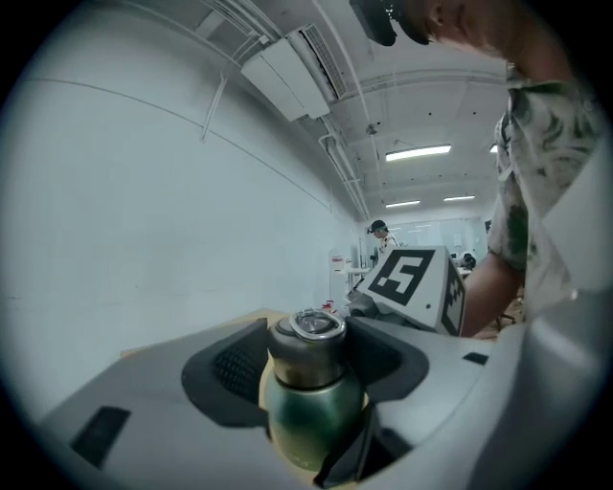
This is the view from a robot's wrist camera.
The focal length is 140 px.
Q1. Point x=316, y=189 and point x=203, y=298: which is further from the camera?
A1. I'd go with point x=316, y=189.

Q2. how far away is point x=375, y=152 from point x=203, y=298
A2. They're about 3.20 m apart.

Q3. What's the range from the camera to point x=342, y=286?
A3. About 2.60 m from the camera.

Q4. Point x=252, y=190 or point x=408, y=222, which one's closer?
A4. Point x=252, y=190 is closer.

